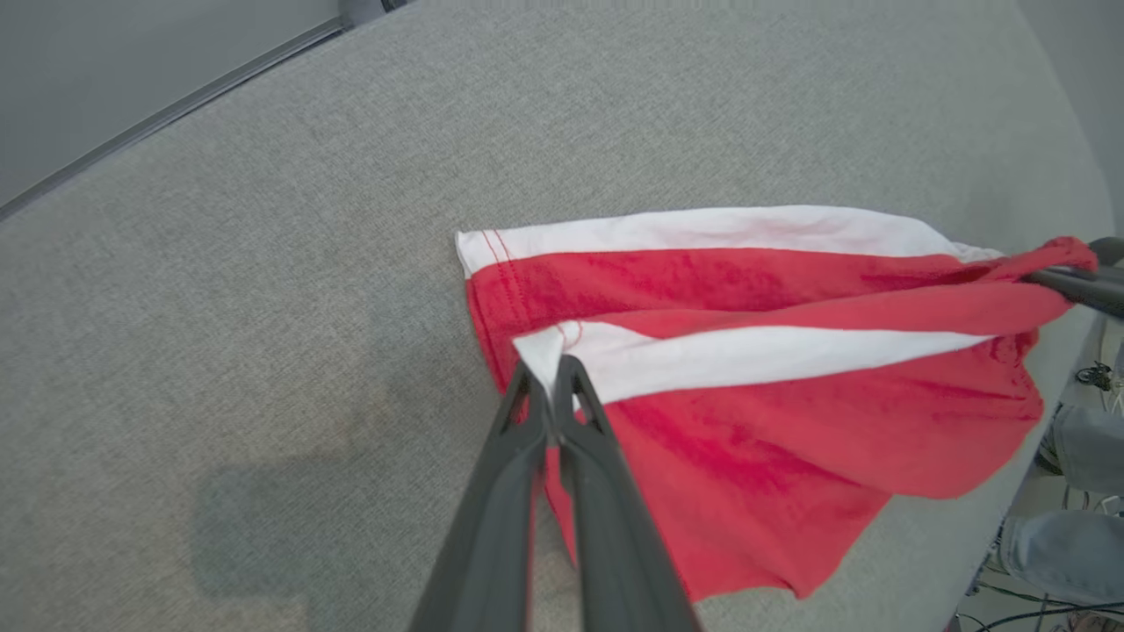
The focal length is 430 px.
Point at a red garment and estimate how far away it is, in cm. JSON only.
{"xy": [708, 292], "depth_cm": 20.1}
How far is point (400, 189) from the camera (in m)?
0.18
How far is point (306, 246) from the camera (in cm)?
16.5
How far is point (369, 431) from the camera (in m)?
0.16
